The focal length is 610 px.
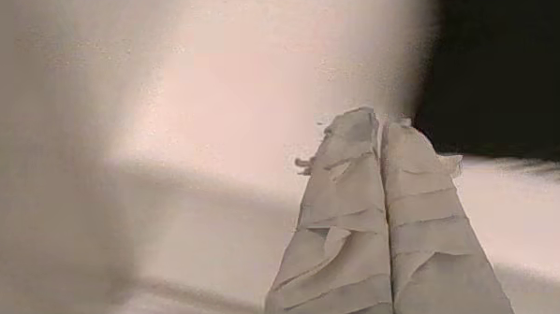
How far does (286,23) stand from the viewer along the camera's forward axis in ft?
1.724

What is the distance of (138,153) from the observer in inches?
17.89

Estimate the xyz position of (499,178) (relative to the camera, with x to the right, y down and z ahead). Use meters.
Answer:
(0.185, 0.017, 0.498)

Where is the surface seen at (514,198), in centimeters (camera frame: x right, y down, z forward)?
(19.5, 3.4, 49.2)

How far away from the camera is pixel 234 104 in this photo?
0.485 meters

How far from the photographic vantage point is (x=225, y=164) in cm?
46.2

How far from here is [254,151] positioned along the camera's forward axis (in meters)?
0.471

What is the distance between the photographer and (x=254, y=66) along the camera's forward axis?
0.503m

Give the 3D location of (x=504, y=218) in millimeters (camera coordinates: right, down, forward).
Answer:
(183, 50, 483)

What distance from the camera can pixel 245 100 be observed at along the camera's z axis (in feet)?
1.602

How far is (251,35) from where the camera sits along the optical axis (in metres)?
0.514

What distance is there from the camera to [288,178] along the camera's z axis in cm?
46.4
